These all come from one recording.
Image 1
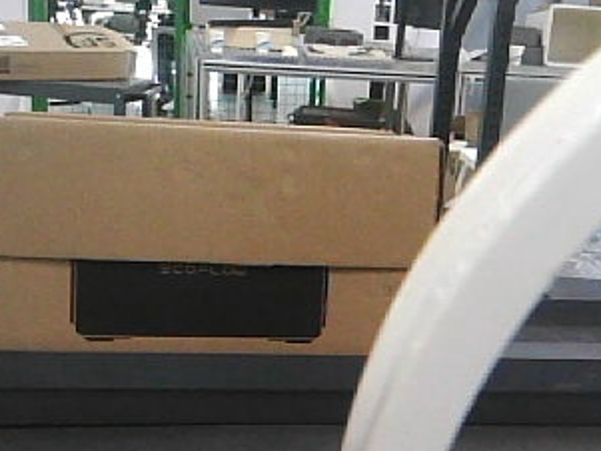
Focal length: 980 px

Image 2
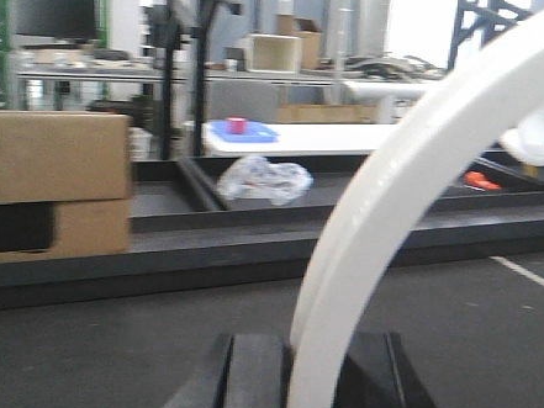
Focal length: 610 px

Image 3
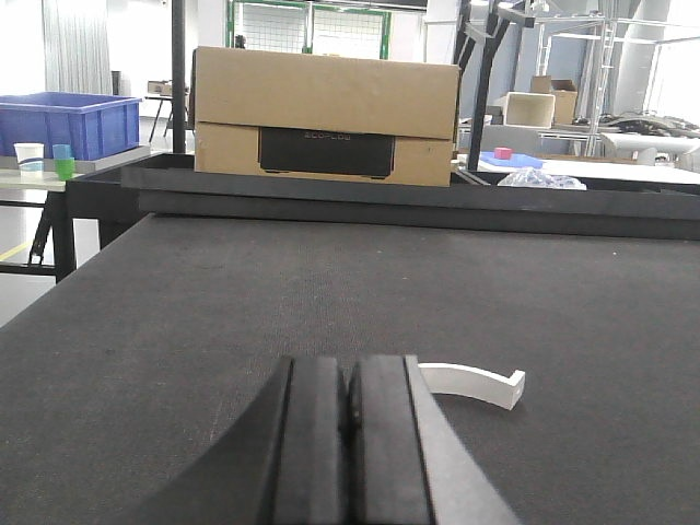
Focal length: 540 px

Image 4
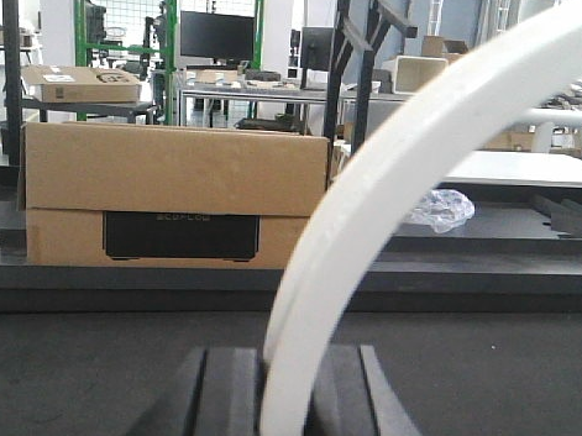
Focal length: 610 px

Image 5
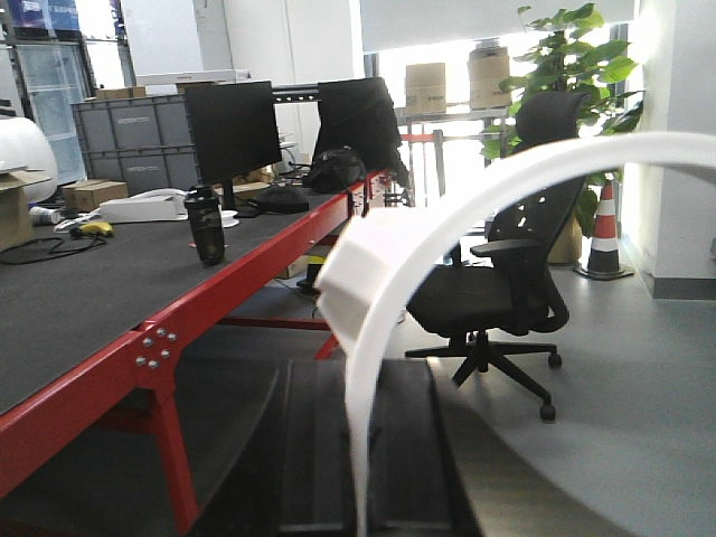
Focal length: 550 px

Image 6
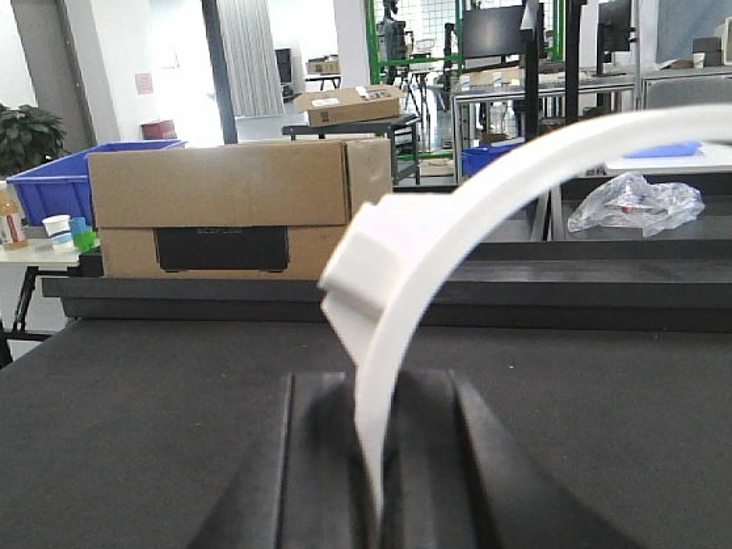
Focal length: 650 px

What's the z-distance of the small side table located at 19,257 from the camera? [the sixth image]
Roughly 169 cm
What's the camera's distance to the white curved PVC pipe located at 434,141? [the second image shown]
Roughly 10 cm
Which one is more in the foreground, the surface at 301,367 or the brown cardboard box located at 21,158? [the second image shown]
The surface at 301,367
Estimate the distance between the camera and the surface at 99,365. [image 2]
Roughly 79 cm
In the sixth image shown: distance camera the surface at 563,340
Roughly 90 cm
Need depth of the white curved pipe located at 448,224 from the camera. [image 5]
Roughly 9 cm
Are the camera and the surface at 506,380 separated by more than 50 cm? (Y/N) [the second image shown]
Y
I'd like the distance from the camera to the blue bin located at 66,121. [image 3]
Roughly 142 cm
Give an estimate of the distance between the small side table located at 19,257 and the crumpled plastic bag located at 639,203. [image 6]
Roughly 154 cm
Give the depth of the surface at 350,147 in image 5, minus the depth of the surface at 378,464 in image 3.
239 cm
